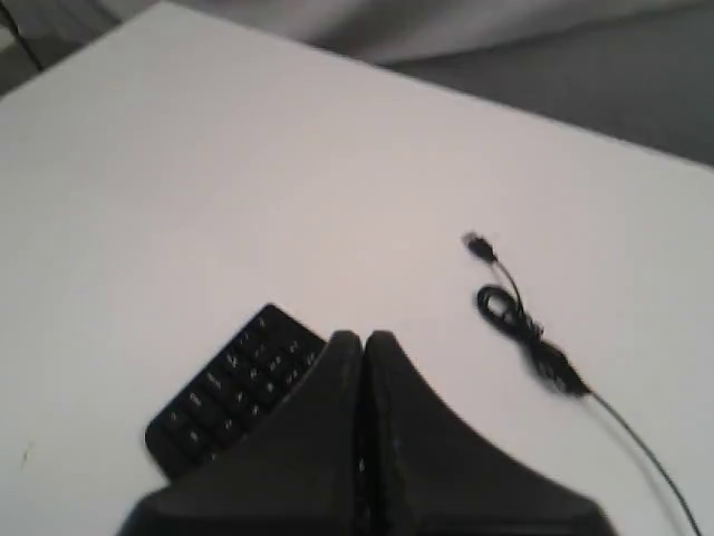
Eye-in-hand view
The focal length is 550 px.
Input: Would you need to slide right to line up with the keyboard at pixel [261, 365]?
Options: No | Yes
Output: No
